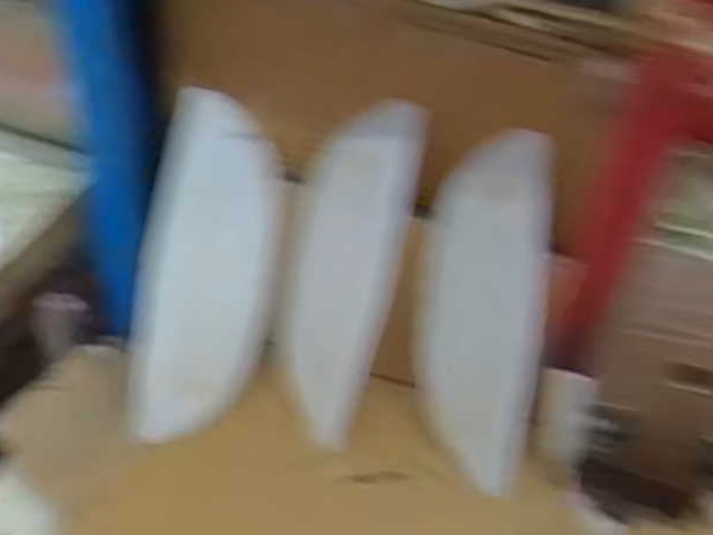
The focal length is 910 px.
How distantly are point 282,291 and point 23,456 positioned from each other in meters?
0.189

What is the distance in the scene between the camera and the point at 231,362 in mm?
576

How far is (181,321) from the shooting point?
56.9cm

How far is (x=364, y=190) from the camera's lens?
1.819 feet

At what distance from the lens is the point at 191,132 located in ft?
1.846

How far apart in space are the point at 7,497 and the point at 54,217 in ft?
0.703

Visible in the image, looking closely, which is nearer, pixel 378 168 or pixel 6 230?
pixel 378 168

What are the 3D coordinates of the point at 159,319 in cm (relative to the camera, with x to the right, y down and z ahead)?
(-12.3, 3.2, 56.9)

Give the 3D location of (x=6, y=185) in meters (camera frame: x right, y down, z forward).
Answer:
(-0.269, -0.063, 0.697)

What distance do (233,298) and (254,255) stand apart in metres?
0.030

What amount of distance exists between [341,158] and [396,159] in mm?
38

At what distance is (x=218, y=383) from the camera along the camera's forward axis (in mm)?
574

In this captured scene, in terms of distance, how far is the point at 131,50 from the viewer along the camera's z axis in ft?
1.783

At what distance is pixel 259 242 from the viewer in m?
0.574

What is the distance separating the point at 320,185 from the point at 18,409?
0.782 ft

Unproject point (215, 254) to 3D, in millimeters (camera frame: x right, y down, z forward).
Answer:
(-89, -8, 570)

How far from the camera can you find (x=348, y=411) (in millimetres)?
568

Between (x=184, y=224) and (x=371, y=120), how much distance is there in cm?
13.3

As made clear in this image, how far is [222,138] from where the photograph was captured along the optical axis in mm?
565

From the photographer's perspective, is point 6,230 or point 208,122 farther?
point 6,230

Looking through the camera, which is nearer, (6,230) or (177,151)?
(177,151)
